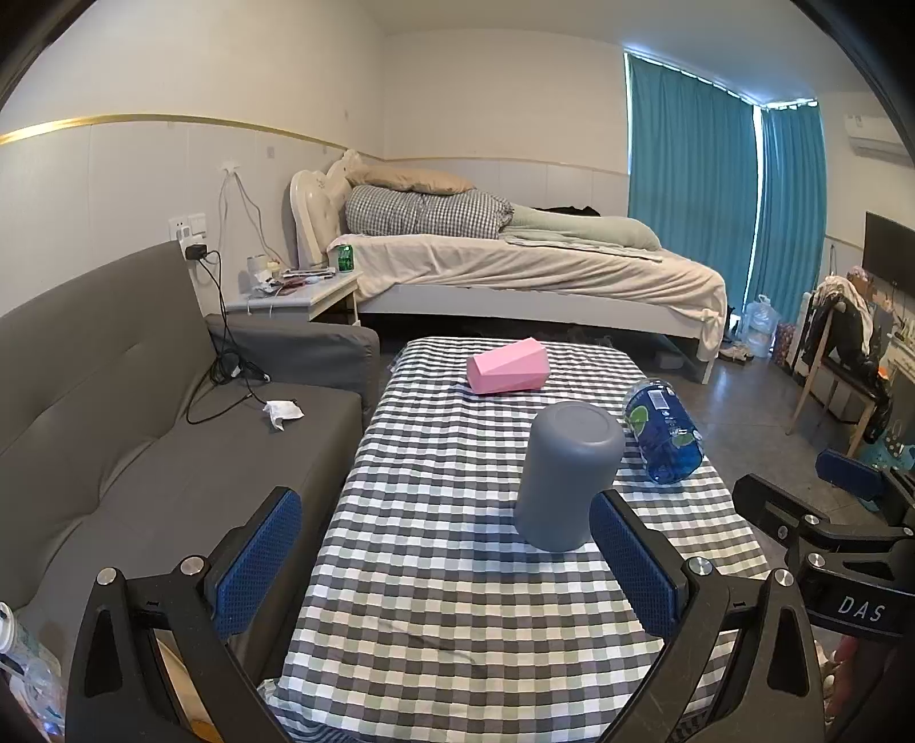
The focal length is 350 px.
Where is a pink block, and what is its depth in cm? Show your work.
Position in the image: (513, 367)
Opposite edges: (467, 376), (548, 360)
Span in the image = √((548 - 467)² + (376 - 360)²) = 83 px
Actual span ≈ 10.6 cm
Distance = focal length · actual span / span in the image = 350 · 10.6 / 83 = 44.7 cm
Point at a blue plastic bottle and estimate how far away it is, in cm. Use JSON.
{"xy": [665, 432], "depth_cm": 28.0}
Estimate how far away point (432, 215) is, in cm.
153.9
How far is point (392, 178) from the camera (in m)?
1.66
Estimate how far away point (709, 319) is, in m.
1.32
